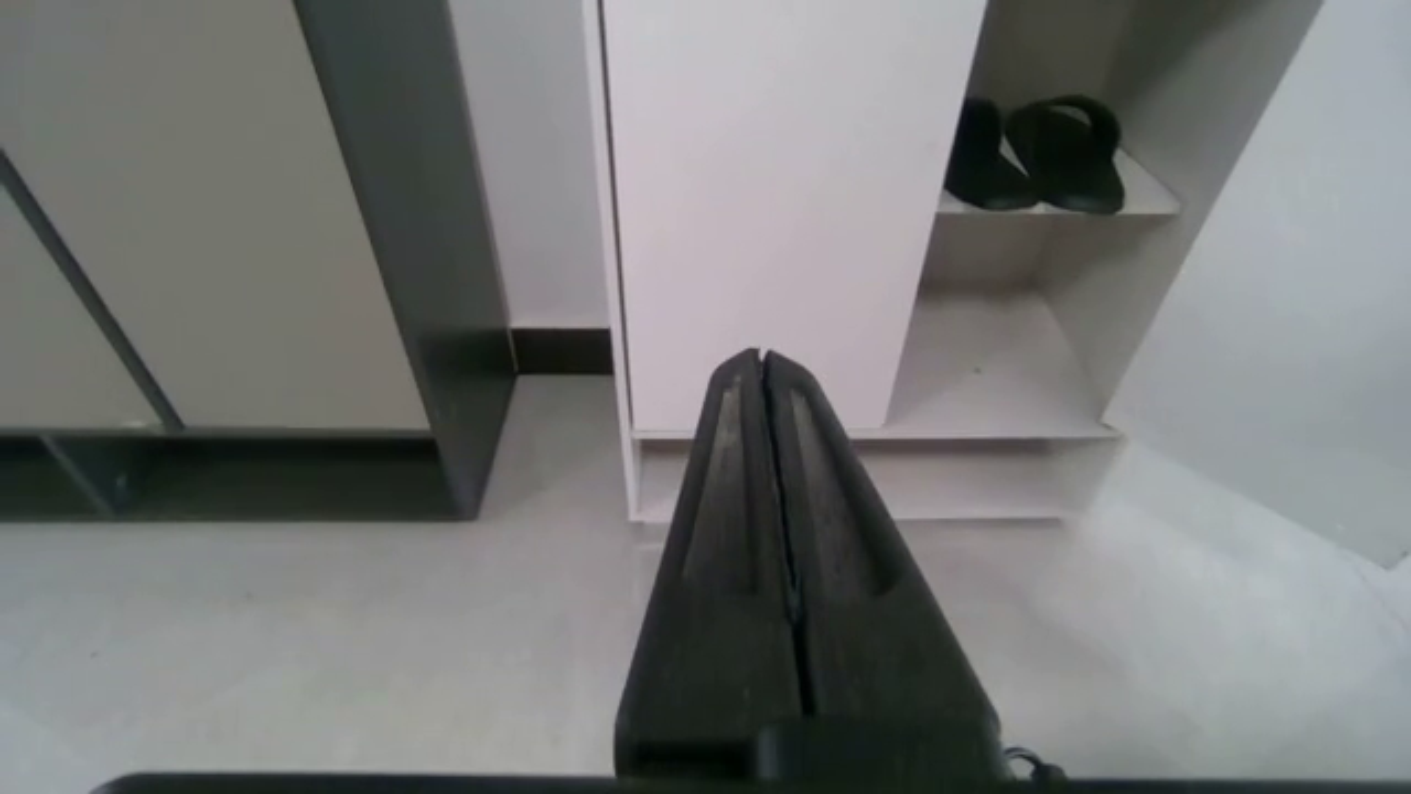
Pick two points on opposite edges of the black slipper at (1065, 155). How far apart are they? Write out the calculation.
True span ≈ 8.3 cm
Edges: (1019, 159), (1113, 152)
Apparent span = √((1113 − 1019)² + (159 − 152)²) = 94 px
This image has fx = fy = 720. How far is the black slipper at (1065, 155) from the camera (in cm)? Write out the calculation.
Distance from the camera = focal length × true span ÷ apparent span = 720 × 8.3 ÷ 94 = 63.6 cm
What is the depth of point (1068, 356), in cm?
80.4
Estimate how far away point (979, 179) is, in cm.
62.8
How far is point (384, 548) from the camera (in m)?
0.780
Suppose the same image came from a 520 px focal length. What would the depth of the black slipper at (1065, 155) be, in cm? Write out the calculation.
Distance from the camera = focal length × true span ÷ apparent span = 520 × 8.3 ÷ 94 = 45.9 cm
